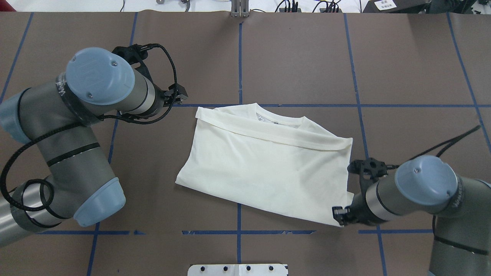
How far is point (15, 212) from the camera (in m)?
0.386
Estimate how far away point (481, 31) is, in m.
1.026
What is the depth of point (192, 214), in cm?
77.5
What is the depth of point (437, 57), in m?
0.978
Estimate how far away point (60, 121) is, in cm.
38.1
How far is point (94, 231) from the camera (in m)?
0.754
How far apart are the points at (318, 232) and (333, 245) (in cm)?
5.0
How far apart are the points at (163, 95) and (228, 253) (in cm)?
45.9
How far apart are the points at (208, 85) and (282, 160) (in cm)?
36.4
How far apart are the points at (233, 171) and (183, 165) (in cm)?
15.4
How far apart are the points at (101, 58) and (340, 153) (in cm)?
68.8
